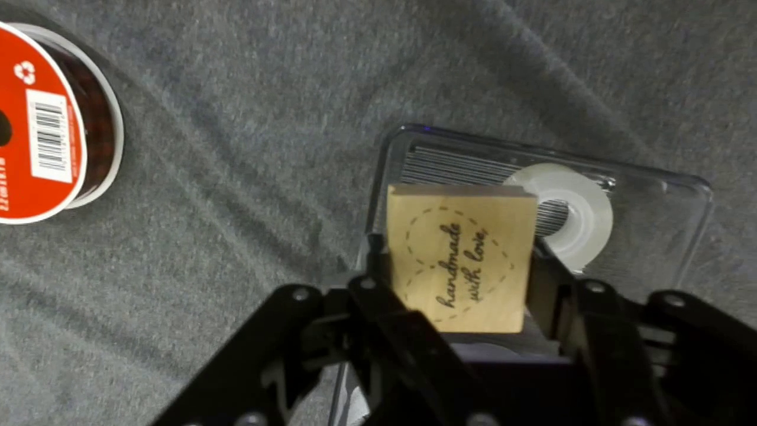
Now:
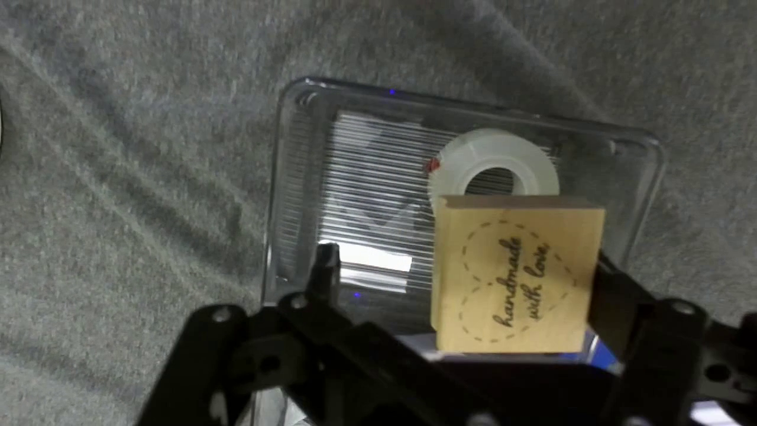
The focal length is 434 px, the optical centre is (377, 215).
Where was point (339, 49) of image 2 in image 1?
[420, 91]
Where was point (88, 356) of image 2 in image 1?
[174, 348]
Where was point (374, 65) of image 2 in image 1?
[450, 105]
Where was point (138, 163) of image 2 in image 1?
[240, 183]
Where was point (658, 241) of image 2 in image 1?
[700, 269]
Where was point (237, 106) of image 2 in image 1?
[327, 136]
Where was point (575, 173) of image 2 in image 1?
[626, 205]
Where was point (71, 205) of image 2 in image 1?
[174, 215]
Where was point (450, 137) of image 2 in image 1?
[514, 170]
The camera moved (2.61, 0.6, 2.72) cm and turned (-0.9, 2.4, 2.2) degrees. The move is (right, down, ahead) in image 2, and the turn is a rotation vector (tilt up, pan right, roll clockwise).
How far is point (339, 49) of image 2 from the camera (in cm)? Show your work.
Match in image 1: (420, 91)
Lens distortion: small
With the camera's turn undone = (420, 91) rotated by (0.9, -2.4, -2.2) degrees = (397, 83)
Parallax in x = 397 − 339 = 58 px
Pixels from centre = 397 − 377 = 20 px
Depth = (focal length × move right − pixels from centre × move ahead) / parallax = (434 × 2.61 − 20 × 2.72) / 58 = (1132.74 − 54.4) / 58 = 1078.34 / 58 = 18.6 cm
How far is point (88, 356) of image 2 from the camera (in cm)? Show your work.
Match in image 1: (174, 348)
Lens distortion: small
With the camera's turn undone = (174, 348) rotated by (0.9, -2.4, -2.2) degrees = (158, 351)
Parallax in x = 158 − 88 = 70 px
Pixels from centre = 158 − 377 = -219 px
Depth = (focal length × move right − pixels from centre × move ahead) / parallax = (434 × 2.61 − (-219) × 2.72) / 70 = (1132.74 − (-595.68)) / 70 = 1728.42 / 70 = 24.7 cm
